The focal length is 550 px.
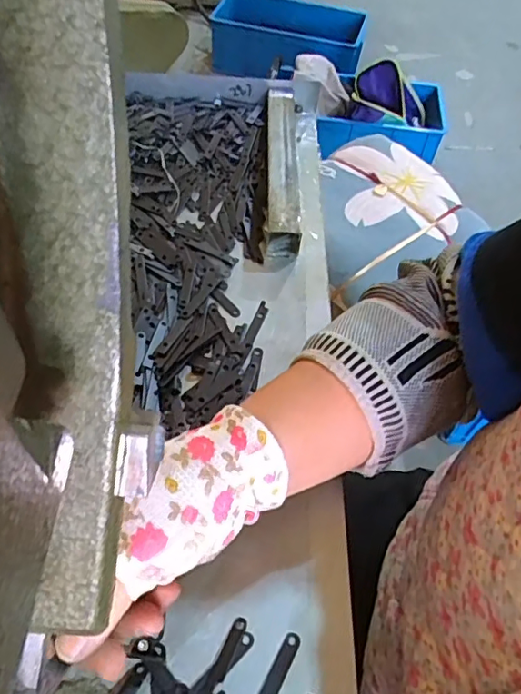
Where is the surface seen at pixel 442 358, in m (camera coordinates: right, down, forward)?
(0.109, 0.006, 0.333)

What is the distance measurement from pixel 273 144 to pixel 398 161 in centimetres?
52.4

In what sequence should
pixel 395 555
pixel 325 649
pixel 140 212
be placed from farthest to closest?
1. pixel 140 212
2. pixel 395 555
3. pixel 325 649

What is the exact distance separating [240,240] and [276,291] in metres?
0.069

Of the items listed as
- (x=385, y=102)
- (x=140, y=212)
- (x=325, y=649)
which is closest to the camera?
(x=325, y=649)

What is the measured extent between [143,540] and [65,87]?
0.603 feet

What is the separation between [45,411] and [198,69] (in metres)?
2.577

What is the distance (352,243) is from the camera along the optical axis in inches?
34.53

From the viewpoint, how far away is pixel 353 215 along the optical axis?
0.908 m

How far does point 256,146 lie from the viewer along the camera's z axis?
58.0 centimetres

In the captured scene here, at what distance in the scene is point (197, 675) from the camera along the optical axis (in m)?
0.304

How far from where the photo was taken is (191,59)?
2.373 m

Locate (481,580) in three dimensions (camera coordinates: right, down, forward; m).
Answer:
(0.106, 0.112, 0.270)

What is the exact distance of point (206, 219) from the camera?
521mm

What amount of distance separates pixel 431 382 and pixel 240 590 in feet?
0.552

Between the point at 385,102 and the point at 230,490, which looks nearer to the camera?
the point at 230,490

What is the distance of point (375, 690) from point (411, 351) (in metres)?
0.271

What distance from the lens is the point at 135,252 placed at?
0.484m

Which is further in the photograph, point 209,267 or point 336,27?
point 336,27

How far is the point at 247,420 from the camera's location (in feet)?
0.907

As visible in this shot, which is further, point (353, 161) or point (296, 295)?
point (353, 161)

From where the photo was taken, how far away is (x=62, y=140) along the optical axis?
12.1 centimetres

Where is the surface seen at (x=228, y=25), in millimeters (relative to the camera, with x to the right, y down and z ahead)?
(-127, -1283, 2124)
